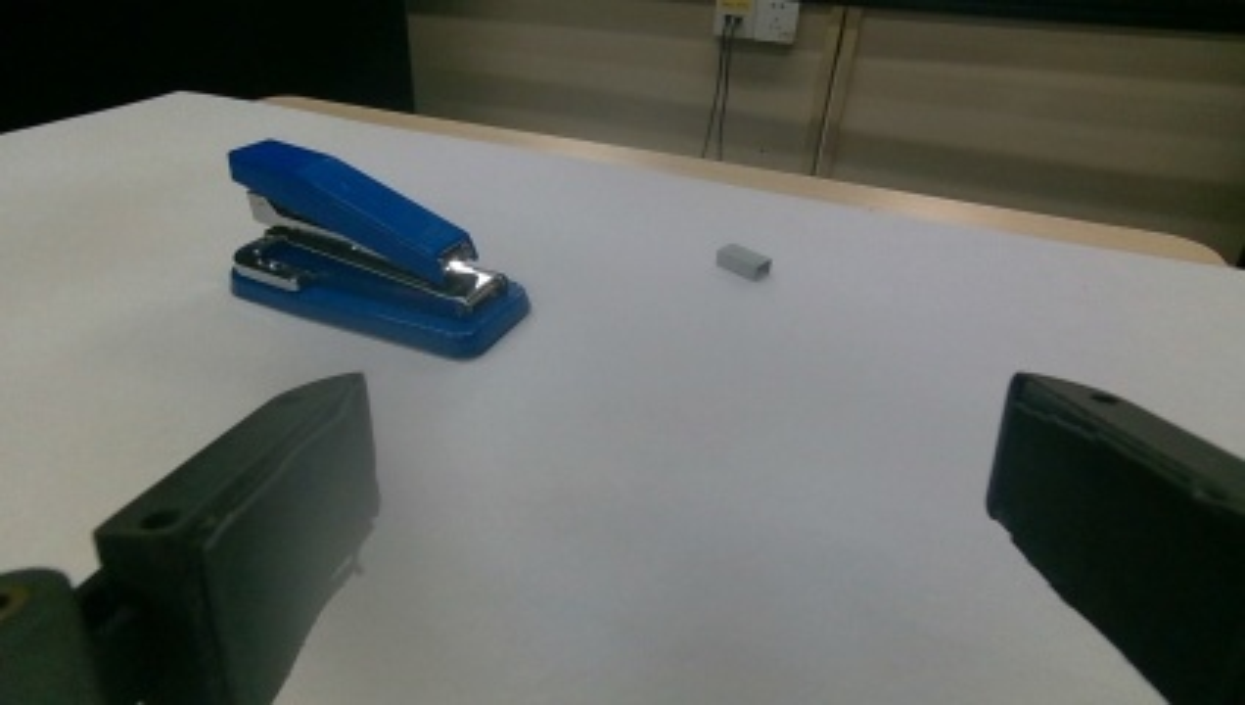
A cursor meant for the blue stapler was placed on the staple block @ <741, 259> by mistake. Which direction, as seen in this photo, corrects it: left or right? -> Left.
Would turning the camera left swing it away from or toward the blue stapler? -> Toward.
